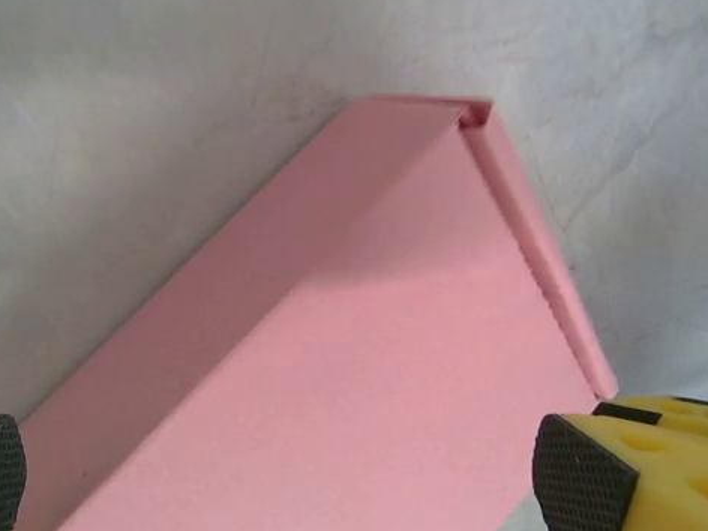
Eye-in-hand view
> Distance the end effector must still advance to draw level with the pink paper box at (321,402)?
2.1 cm
